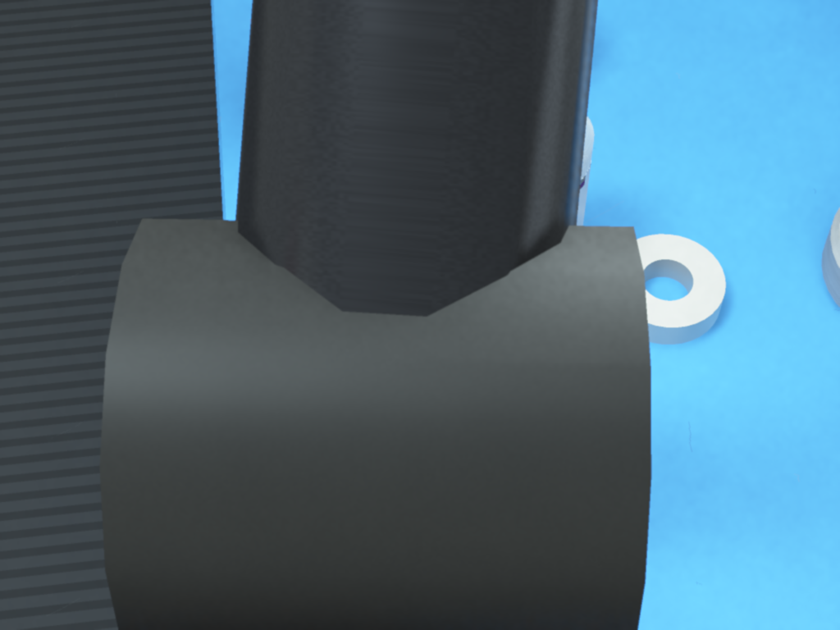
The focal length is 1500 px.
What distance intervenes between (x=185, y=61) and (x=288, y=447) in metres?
1.748

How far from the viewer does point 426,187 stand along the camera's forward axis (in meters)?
0.233

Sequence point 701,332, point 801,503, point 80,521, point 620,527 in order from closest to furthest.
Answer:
point 620,527
point 801,503
point 701,332
point 80,521

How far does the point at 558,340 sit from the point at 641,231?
75.4 centimetres

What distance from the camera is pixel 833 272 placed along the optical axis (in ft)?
3.043

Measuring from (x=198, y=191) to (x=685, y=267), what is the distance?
971 mm

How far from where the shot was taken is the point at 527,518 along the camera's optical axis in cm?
22.8

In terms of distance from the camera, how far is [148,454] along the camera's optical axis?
0.228 metres

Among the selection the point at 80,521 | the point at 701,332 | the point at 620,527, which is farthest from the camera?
the point at 80,521

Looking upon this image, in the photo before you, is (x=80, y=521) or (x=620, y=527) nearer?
(x=620, y=527)

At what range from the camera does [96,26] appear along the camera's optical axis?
1956 millimetres

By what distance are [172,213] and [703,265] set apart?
970 millimetres

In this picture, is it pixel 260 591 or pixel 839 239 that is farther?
pixel 839 239

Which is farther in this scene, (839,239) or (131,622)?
(839,239)

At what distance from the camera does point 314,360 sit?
230 millimetres

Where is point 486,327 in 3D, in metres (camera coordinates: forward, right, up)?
(0.233, 0.010, -0.002)

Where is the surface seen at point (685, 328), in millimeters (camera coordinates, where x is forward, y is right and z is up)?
(910, 161, -8)

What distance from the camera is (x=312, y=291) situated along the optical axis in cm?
23.7

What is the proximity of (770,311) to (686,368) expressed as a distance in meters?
0.071

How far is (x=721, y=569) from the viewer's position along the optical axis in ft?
2.746

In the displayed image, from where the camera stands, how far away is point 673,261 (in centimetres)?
93.7

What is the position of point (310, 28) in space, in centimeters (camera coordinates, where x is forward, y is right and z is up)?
(23.6, -1.7, 4.5)
